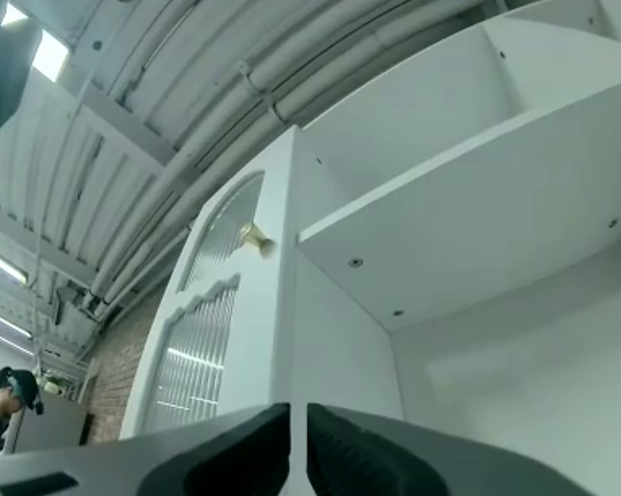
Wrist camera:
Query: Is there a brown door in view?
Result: No
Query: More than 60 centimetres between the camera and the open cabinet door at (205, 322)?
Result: No
